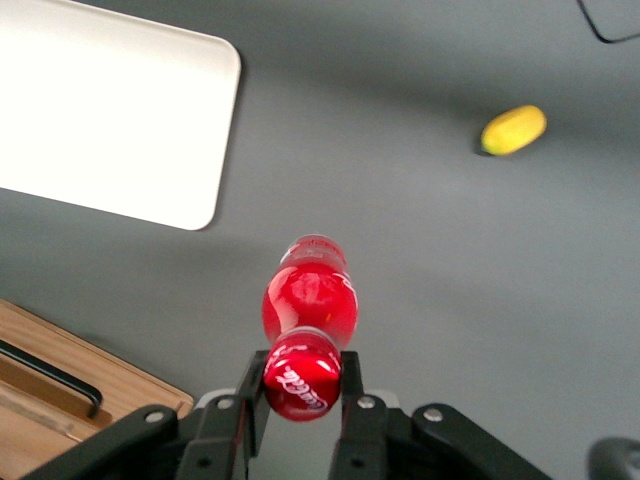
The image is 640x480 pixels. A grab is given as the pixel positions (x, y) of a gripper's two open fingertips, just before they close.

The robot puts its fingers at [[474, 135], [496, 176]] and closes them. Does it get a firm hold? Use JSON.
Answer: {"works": false, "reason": "slips"}

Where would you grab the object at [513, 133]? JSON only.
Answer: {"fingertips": [[497, 110], [518, 152]]}

